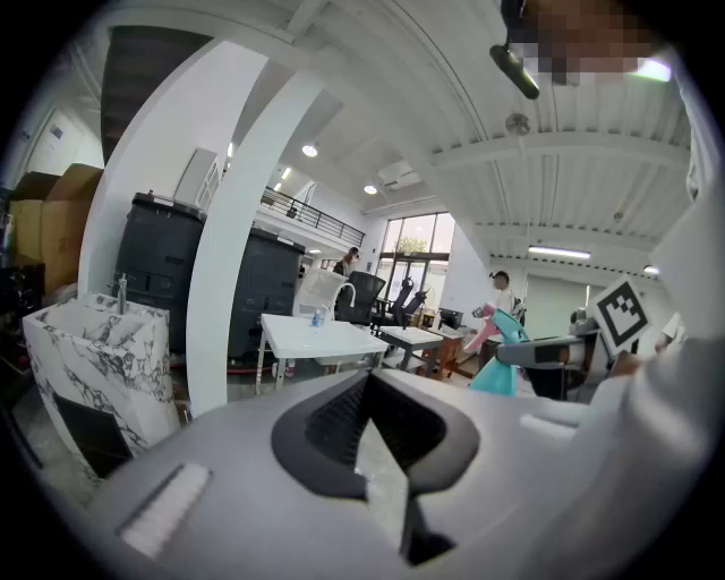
1. please estimate depth for the spray bottle at pixel column 495, row 370
Give it in m.
0.18 m from the camera.
2. Work out how far the point at column 381, row 349 is from the camera's viewpoint. Give it in m.
It's roughly 1.07 m from the lens.
3. Next, the distance between the spray bottle at pixel column 495, row 370 and the point at column 461, row 279. Give it in m.
Looks like 5.47 m.
4. Is the point at column 352, row 218 more than 12 m from where the picture was taken?
no
5. Where along the depth axis is the point at column 411, row 245, counting from the camera, in m?
It's 6.62 m away.
6. Which one is less deep in the scene, the point at column 219, row 205 or the point at column 461, row 279?
The point at column 219, row 205, by the look of it.
7. distance from camera to the point at column 479, row 225, in m?
Roughly 2.94 m from the viewpoint.
